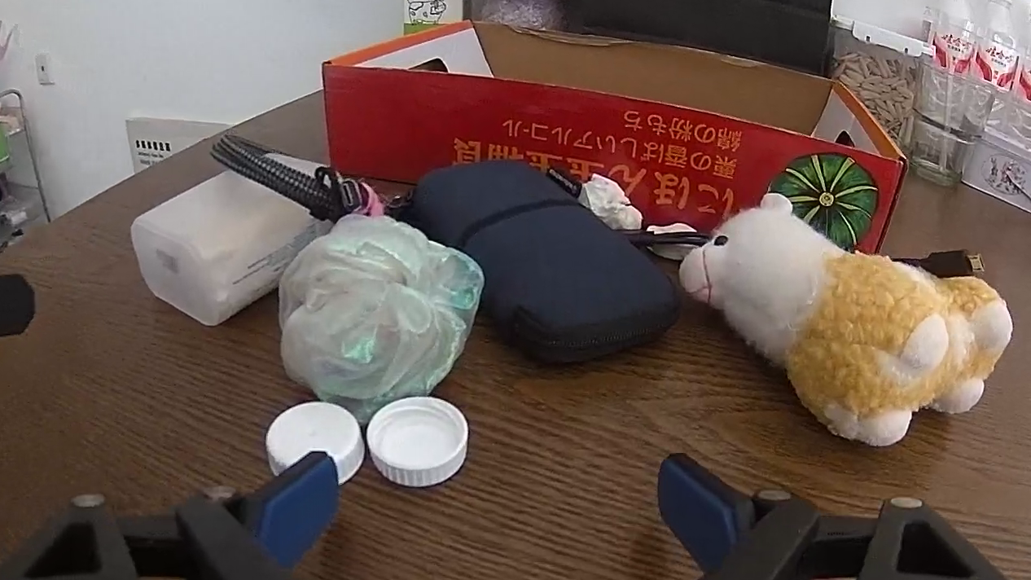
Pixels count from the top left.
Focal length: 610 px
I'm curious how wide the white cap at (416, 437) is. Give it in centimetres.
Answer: 2.8 cm
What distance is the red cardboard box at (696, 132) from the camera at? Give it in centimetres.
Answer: 26.7 cm
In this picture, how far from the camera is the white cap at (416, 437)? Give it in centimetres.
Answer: 17.1 cm
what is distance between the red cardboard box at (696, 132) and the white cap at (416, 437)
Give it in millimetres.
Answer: 194 mm
